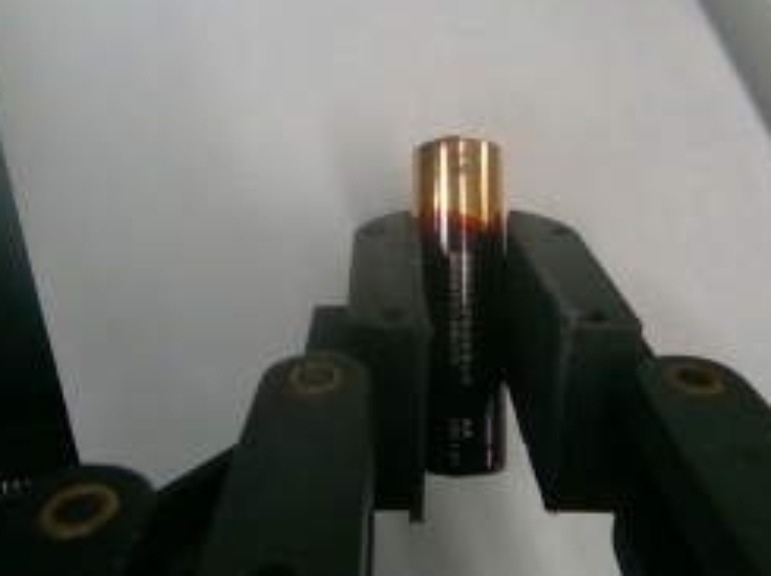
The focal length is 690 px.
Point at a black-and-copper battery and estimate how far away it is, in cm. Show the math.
Pixel: (457, 162)
Endpoints: (457, 136), (457, 473)
Apparent size = 473 - 136 = 337 px
Actual size ≈ 4.5 cm
Depth = focal length · actual size / apparent size = 690 · 4.5 / 337 = 9.2 cm
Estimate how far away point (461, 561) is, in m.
0.13
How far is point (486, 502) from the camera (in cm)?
12.9
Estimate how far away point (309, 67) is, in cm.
14.8
